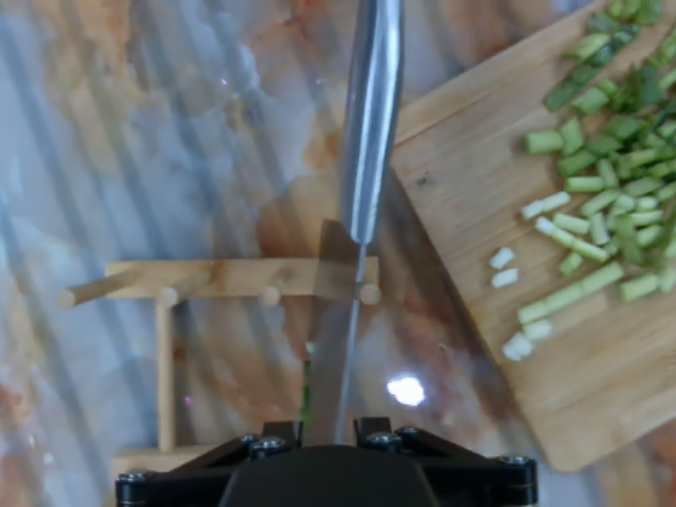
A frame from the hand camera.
(1) Report the depth value at the spot at (211,113). Round it.
Solution: ~38 cm
(2) what depth is the spot at (116,203) at
Round it.
Solution: ~38 cm
(3) So how far away from us is the spot at (462,90) in this picture? Round it.
Solution: ~37 cm
(4) What's the depth of the spot at (638,462) in this frame? Round it.
Solution: ~40 cm
(5) Let me check the distance from the spot at (638,462) to the spot at (211,113). Round it.
Solution: ~34 cm
(6) How far is the spot at (309,340) from me, looking through this camera? Round it.
Solution: ~38 cm
(7) What's the z-distance of the spot at (193,95) from the camera? Round it.
Solution: ~38 cm
(8) What is the true 3D distance from the spot at (309,340) to the spot at (116,203)? Round it.
Solution: ~14 cm
